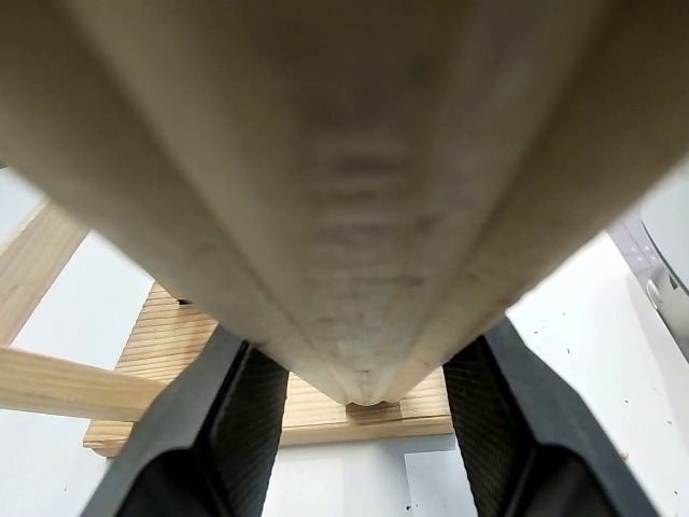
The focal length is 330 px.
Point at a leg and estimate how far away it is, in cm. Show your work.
Location: (355, 194)
Edge pixels: (56, 202), (635, 202)
Size in pixels = 635 − 56 = 579 px
Physical size ≈ 7.1 cm
Depth = focal length × physical size / size in pixels = 330 × 7.1 / 579 = 4.0 cm
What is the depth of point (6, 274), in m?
0.116
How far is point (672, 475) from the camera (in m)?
0.167
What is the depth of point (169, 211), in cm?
4.0
